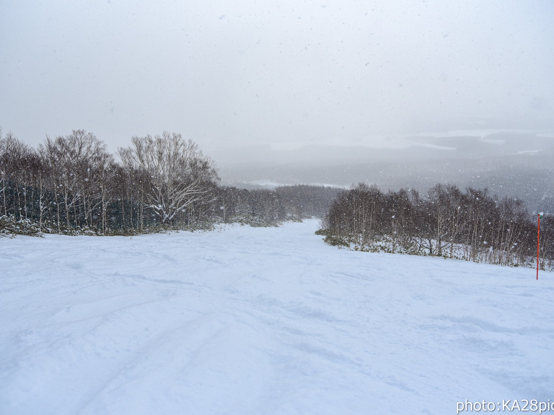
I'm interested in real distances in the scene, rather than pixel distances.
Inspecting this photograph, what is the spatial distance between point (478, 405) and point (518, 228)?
39186 millimetres

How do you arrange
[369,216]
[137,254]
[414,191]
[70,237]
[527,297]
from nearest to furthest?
[527,297]
[137,254]
[70,237]
[369,216]
[414,191]

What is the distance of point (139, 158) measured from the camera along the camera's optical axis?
2213 cm

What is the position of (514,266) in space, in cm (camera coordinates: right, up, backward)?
(1579, -390, -1662)

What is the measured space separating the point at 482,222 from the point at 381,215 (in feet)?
37.8

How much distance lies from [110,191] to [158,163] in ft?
23.9

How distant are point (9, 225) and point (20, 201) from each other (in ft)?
53.2

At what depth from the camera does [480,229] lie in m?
27.4

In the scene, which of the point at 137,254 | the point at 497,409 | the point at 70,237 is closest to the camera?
the point at 497,409

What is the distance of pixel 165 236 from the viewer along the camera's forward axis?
51.6 ft

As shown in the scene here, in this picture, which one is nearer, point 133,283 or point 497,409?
point 497,409

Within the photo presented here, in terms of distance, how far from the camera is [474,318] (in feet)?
13.2

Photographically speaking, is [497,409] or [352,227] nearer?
[497,409]

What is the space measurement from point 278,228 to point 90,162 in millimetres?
25772

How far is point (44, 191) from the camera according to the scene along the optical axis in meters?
23.2

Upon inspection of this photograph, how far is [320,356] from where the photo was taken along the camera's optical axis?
3193 mm

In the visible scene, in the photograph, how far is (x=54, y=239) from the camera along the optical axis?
10156 mm

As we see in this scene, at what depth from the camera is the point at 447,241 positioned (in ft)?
75.7

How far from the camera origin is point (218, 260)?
8284 mm

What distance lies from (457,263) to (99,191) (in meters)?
30.2

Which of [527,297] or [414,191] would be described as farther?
[414,191]

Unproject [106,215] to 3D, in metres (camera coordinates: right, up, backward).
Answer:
(-19.94, -0.88, -29.09)

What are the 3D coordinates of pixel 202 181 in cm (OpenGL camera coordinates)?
(-807, 280, -2687)
